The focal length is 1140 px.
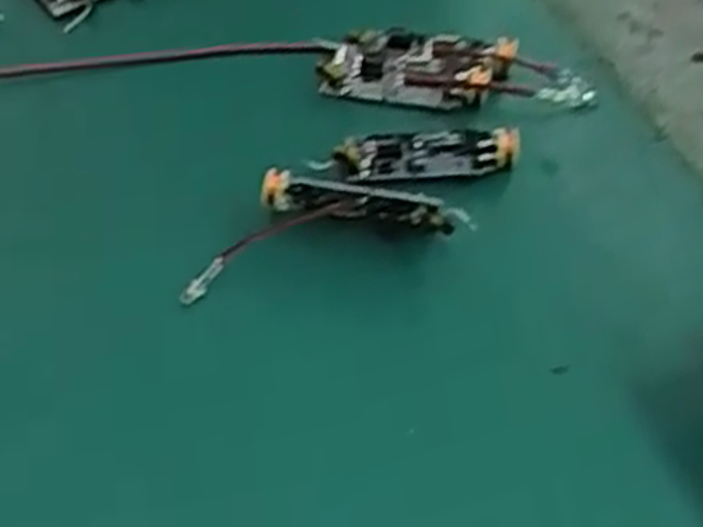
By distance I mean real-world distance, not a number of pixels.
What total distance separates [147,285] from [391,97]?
124 millimetres

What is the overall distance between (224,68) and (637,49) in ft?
0.397

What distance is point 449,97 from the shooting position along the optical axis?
0.312m

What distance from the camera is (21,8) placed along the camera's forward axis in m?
0.339

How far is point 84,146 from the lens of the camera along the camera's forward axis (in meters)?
0.330

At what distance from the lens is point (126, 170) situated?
339 millimetres

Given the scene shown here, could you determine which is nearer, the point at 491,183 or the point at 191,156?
the point at 491,183

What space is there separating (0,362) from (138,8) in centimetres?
15.3

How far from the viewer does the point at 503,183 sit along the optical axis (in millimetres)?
295

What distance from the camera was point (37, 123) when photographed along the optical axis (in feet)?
1.050

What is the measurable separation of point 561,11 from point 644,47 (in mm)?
26

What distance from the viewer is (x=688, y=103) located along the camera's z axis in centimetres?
32.2

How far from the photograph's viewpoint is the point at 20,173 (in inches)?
13.21

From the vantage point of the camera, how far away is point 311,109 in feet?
1.037

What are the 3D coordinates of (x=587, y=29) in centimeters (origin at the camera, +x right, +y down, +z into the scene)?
(6.9, -6.9, 34.2)

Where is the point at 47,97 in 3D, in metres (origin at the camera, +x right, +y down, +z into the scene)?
(-0.086, -0.047, 0.314)

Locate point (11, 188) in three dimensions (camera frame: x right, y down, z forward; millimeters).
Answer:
(-105, -23, 341)

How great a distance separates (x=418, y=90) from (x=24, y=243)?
0.465ft

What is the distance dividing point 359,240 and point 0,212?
5.18 inches

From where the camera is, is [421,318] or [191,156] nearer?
[421,318]
